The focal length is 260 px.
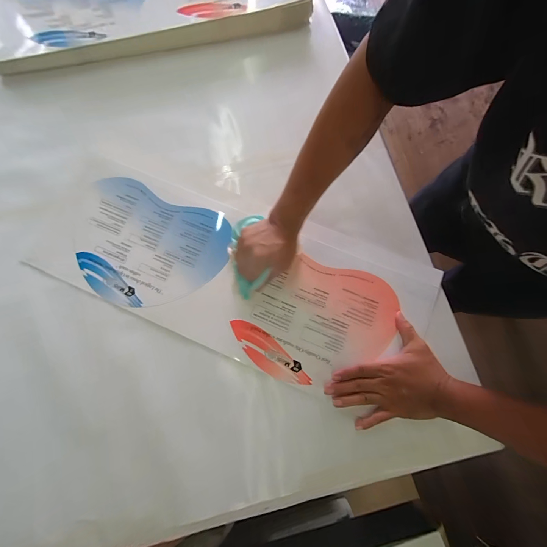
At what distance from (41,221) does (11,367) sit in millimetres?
261

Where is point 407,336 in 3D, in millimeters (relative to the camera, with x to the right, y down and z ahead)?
(214, 100, 411)

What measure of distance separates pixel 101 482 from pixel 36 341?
0.240 metres

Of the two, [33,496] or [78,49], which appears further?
[78,49]

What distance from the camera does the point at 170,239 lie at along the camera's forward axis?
1.546ft

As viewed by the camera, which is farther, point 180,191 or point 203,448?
point 180,191

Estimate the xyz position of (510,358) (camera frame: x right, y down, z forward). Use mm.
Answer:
(1006, 362, 1090)

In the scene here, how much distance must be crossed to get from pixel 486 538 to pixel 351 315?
47.11 inches

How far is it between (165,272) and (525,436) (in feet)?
1.754

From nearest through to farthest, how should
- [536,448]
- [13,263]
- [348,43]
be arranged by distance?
1. [536,448]
2. [13,263]
3. [348,43]

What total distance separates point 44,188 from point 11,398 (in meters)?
0.376

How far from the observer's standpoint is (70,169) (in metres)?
0.499

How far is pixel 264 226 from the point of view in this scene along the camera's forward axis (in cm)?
42.6

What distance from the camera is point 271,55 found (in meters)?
0.638

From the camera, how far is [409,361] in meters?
0.389

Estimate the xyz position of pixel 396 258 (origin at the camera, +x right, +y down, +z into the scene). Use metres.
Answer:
(0.219, -0.027, 0.457)

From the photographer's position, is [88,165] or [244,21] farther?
[244,21]

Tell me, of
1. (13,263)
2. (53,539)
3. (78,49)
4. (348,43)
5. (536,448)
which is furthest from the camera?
(348,43)

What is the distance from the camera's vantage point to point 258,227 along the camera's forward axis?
1.397ft

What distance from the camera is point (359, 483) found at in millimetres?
378

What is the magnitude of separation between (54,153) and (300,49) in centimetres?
60.5

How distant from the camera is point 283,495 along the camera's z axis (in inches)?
14.50

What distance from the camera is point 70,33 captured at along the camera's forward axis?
53.9 centimetres
